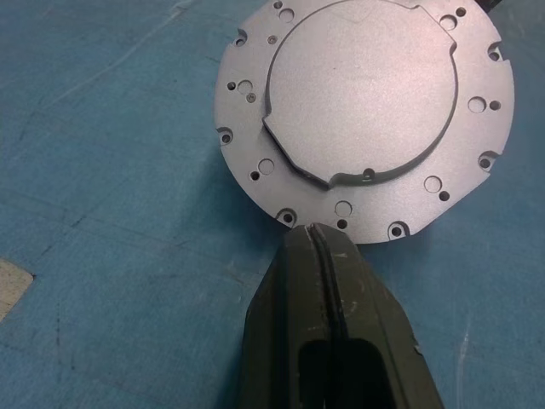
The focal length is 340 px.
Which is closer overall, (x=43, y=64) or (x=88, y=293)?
(x=88, y=293)

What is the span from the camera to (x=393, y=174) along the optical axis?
0.098 m

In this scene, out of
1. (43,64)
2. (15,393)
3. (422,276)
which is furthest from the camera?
(43,64)

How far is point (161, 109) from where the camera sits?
0.159 m

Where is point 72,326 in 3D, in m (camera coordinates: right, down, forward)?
(-0.063, 0.038, 0.104)

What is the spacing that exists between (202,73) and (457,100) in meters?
0.128

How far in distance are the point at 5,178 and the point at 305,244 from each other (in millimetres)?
124

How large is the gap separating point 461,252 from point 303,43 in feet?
0.313

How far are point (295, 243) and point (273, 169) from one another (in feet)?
0.093

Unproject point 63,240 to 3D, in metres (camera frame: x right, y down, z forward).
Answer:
(-0.076, 0.013, 0.120)

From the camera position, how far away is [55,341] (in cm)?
10.1

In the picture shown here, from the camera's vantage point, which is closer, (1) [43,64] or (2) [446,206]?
(2) [446,206]

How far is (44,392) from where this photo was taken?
0.093m

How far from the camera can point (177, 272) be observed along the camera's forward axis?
0.116m

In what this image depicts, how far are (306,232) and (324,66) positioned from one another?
51 millimetres

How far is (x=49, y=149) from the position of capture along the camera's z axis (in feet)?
0.459

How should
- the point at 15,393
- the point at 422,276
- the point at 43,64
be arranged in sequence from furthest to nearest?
the point at 43,64 → the point at 422,276 → the point at 15,393

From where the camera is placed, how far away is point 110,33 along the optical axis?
19.1cm

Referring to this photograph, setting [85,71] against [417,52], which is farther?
[85,71]

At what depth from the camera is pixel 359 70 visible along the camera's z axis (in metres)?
0.099

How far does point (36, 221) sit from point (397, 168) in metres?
0.128

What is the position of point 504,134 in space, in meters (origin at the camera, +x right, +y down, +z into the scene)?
(0.068, -0.021, 0.096)

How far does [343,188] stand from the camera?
10.1 centimetres
